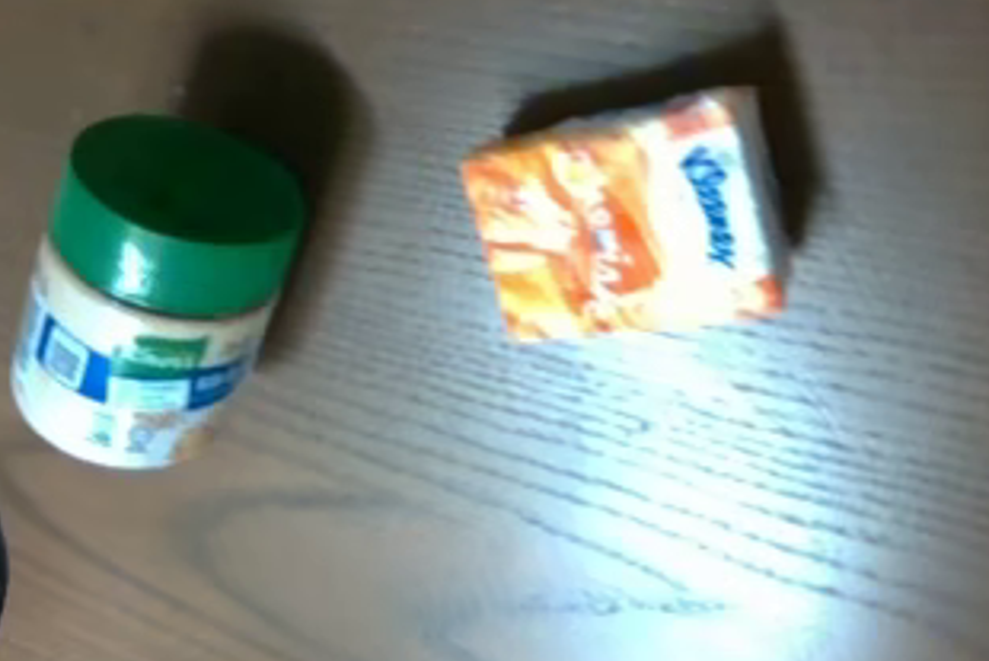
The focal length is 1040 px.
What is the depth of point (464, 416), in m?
0.318
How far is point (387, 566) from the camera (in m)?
0.347
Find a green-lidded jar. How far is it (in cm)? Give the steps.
Position in the image: (154, 292)
Opposite edges: (94, 464), (207, 125)
Apparent size = √((207 − 94)² + (464 − 125)²) = 357 px
Physical size ≈ 10.1 cm
Distance from the camera = focal length × physical size / apparent size = 1040 × 10.1 / 357 = 29.4 cm
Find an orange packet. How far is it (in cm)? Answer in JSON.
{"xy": [633, 218], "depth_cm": 24.4}
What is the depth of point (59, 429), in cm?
28.6
